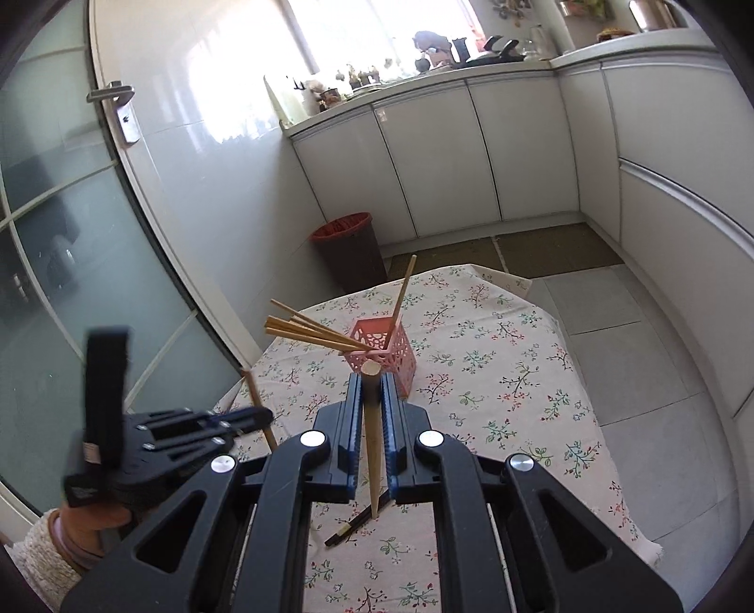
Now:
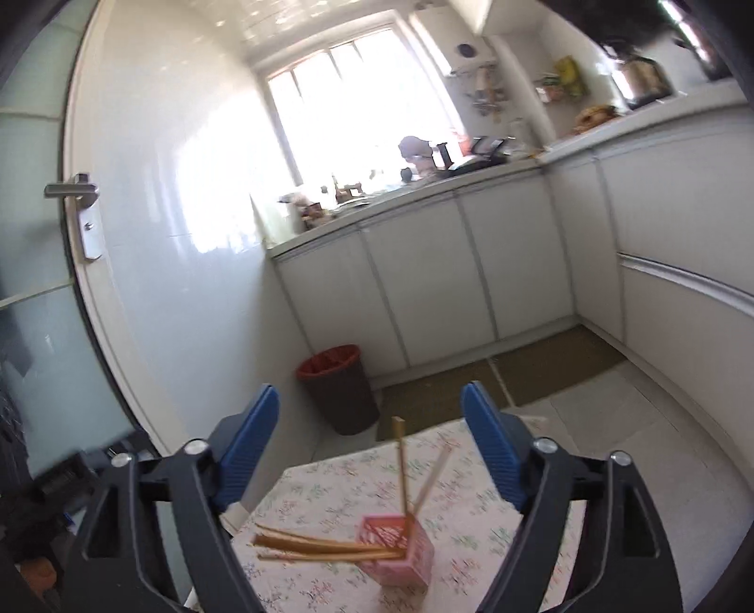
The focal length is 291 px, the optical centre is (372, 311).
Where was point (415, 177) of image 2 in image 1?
[430, 67]
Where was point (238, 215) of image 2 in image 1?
[256, 101]
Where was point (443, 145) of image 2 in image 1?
[461, 40]
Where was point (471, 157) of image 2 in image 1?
[486, 53]
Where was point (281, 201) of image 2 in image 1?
[297, 87]
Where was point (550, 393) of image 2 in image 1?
[545, 274]
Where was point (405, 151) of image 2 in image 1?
[419, 44]
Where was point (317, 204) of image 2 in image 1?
[333, 90]
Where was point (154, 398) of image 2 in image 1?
[186, 247]
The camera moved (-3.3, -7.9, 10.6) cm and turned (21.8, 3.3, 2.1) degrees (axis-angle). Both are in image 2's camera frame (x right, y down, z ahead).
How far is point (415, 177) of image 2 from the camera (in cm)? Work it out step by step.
In image 1: (430, 67)
Lens distortion: too large to triangulate
Estimated depth ≈ 157.1 cm
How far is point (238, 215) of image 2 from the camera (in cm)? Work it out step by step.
In image 1: (256, 101)
Lens distortion: too large to triangulate
Estimated depth ≈ 102.2 cm
